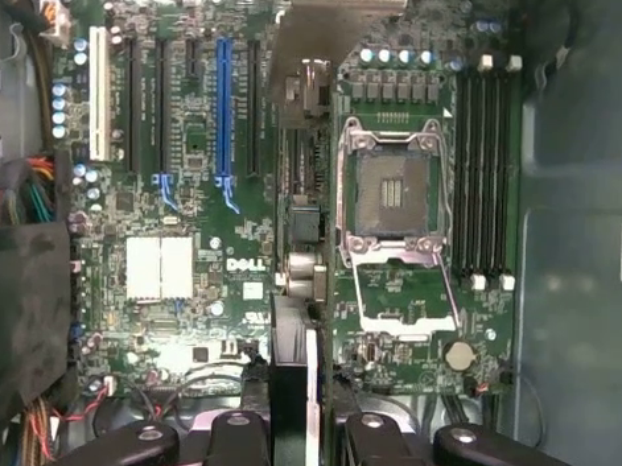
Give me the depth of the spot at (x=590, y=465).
11.7 inches

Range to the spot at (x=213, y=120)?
13.7 inches

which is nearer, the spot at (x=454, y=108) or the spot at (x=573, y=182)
the spot at (x=573, y=182)

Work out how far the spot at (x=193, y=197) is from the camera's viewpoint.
13.7 inches

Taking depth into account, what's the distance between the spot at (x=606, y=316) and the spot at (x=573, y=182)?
3.2 inches

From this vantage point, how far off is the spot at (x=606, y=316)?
11.3 inches

